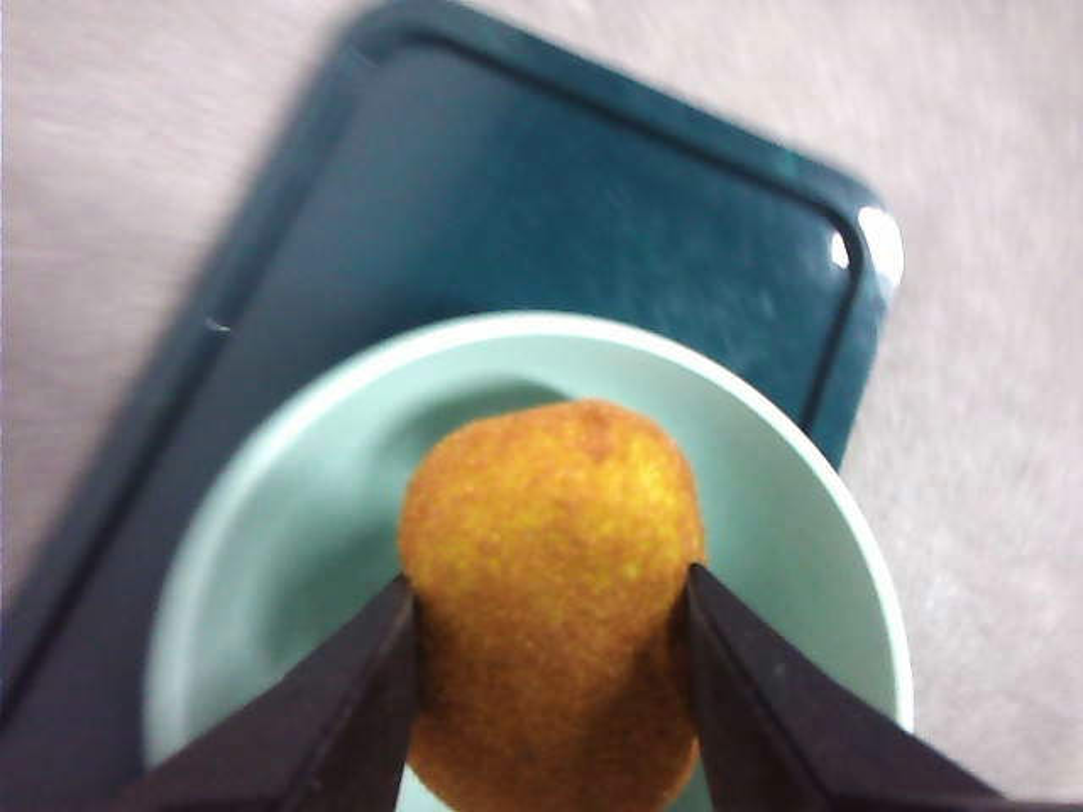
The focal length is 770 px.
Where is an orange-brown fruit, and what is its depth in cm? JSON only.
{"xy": [550, 533], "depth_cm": 10.3}
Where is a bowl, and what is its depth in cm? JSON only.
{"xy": [288, 545], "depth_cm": 14.6}
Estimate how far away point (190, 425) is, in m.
0.184
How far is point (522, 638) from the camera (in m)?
0.102
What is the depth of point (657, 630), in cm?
10.5
